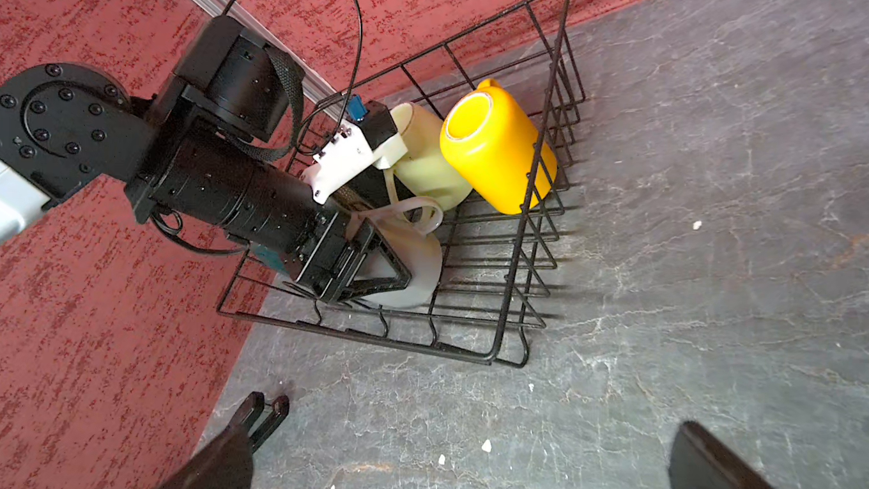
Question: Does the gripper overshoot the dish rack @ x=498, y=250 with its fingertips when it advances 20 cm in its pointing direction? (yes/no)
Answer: no

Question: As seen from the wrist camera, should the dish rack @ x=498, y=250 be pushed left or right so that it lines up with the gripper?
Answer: left

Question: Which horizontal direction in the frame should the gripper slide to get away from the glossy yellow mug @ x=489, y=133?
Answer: left

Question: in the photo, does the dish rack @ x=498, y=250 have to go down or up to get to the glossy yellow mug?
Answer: up

